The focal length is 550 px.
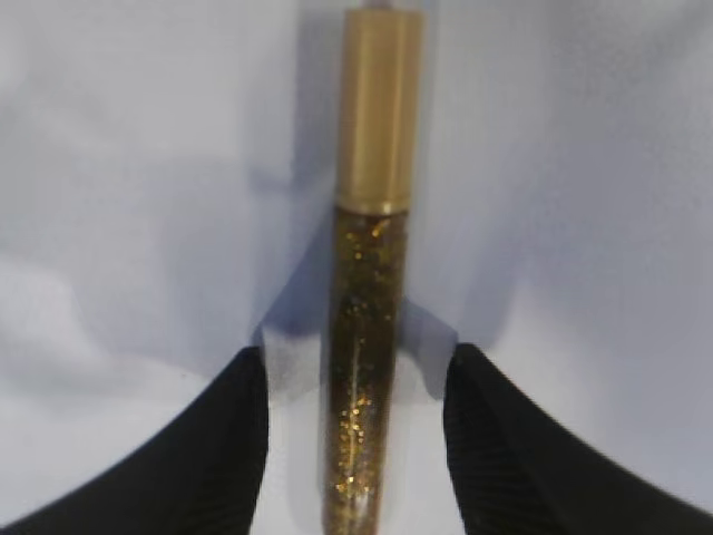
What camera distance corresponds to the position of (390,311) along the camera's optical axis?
0.347 ft

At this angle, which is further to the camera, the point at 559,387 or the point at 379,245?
the point at 559,387

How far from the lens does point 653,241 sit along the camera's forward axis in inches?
4.31

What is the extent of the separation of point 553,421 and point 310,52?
7.2 cm

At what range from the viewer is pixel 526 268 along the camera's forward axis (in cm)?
11.2

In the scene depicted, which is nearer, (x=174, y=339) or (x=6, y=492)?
(x=174, y=339)

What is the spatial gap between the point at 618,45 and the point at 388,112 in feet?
0.136

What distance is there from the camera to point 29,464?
13.6 centimetres

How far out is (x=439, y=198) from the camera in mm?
106

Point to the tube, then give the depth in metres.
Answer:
(367, 336), 0.106 metres

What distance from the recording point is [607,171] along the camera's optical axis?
103 mm

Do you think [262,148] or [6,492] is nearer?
[262,148]

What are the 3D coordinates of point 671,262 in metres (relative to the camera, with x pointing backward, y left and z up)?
(-0.112, -0.063, -0.003)

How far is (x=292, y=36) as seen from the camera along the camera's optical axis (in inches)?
3.65

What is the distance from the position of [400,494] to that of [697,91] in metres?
0.111

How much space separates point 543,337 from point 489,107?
0.052m

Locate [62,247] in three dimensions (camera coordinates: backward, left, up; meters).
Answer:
(-0.110, 0.059, 0.000)

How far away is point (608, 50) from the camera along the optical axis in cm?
9.4
